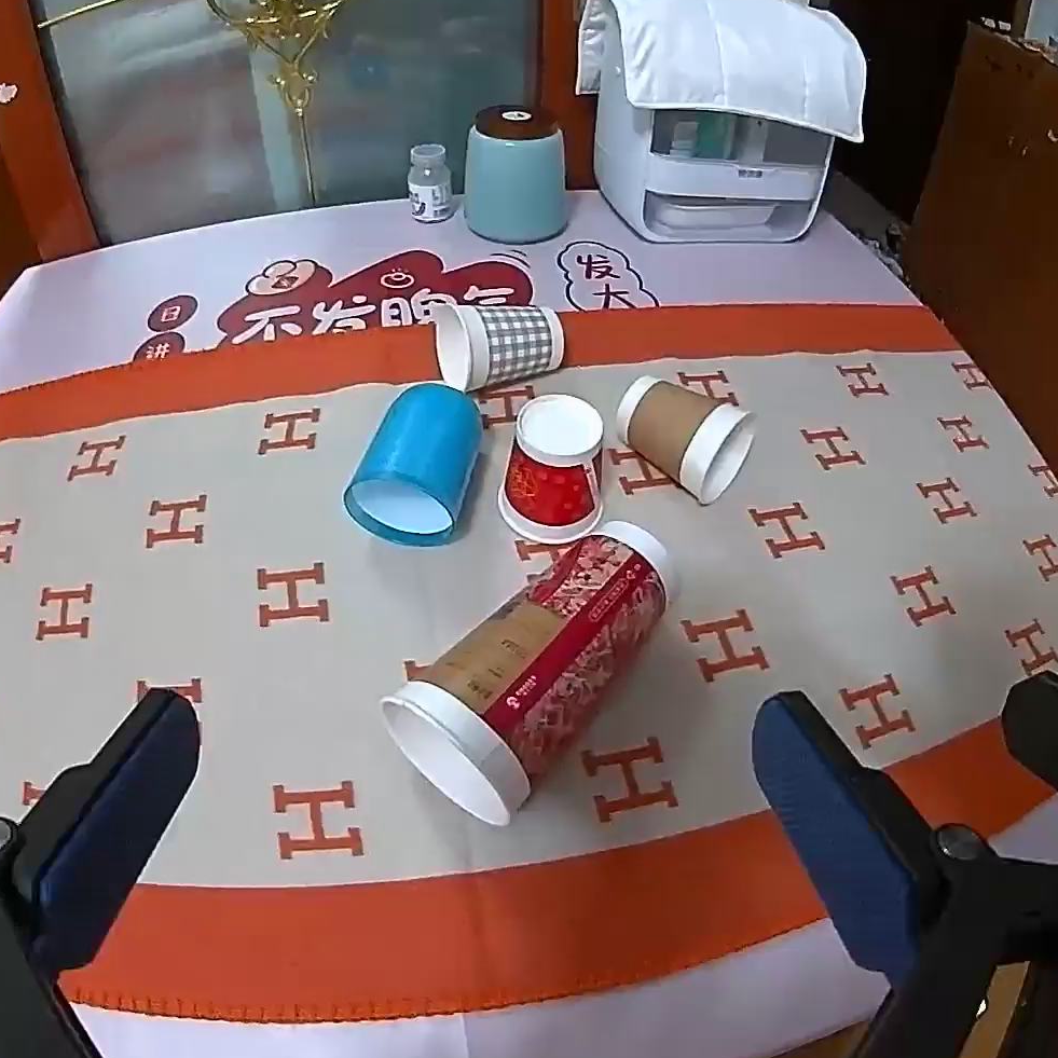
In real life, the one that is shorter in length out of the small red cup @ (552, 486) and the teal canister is the small red cup.
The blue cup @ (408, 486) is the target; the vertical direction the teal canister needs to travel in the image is down.
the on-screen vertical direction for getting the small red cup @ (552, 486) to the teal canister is up
